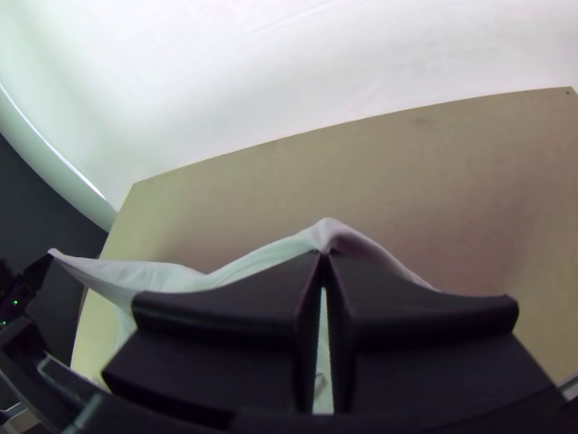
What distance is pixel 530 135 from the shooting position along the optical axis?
26.6 centimetres

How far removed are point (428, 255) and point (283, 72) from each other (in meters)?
0.381

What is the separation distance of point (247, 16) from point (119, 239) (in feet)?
2.219

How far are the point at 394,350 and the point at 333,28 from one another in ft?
1.460

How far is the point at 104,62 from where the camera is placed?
1.530ft

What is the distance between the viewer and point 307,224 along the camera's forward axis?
0.396m

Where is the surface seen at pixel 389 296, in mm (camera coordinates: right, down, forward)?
(21, 18, 54)

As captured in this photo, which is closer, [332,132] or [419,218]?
[419,218]

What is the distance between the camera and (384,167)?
378mm

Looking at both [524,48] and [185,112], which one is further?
[185,112]

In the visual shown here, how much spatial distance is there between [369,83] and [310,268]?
1.444 ft

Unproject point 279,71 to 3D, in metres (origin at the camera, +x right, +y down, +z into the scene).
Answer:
(-0.022, -0.256, 0.441)

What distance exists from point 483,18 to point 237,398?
0.491 meters

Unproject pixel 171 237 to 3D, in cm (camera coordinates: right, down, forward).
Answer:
(-25.4, 4.9, 55.7)

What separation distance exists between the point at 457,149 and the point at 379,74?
0.614 feet

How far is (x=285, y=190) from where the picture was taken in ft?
1.499

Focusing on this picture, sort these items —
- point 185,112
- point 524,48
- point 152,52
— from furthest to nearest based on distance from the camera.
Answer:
point 185,112 → point 152,52 → point 524,48

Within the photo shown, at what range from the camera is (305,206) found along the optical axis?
1.362 feet

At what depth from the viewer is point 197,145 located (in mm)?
655

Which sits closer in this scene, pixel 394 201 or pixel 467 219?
pixel 467 219

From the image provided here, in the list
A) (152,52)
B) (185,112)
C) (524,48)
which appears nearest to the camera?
(524,48)

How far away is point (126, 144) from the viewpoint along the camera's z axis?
2.327 ft

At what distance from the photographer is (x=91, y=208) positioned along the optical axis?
128.3cm
